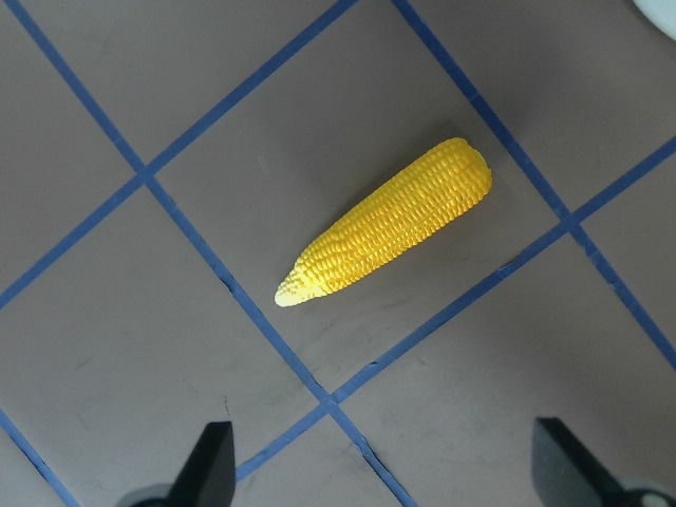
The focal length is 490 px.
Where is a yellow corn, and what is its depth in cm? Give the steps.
Position in the image: (430, 192)
Edge pixels: (276, 300), (481, 157)
Size in the image = √((481 - 276)² + (300 - 157)²) = 250 px
Physical size ≈ 18.1 cm
Distance from the camera = focal length · physical size / size in the image = 490 · 18.1 / 250 = 35.5 cm
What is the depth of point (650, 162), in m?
0.367
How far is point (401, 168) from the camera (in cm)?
38.1
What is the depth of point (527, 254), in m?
0.380
